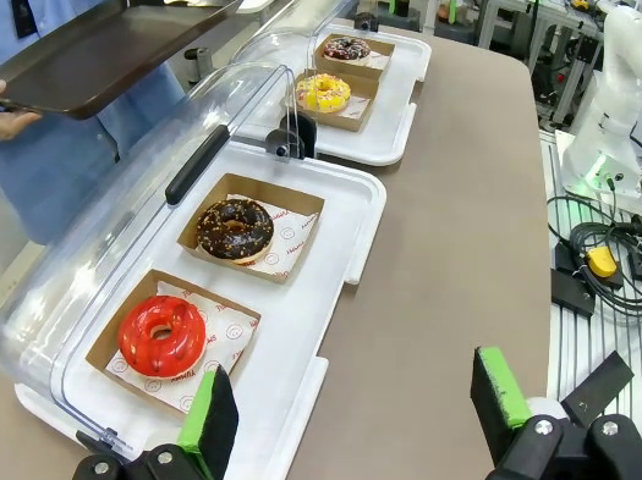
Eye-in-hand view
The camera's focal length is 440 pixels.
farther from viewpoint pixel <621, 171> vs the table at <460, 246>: pixel <621, 171>
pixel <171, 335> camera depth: 41.9 cm
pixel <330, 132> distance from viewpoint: 69.0 cm
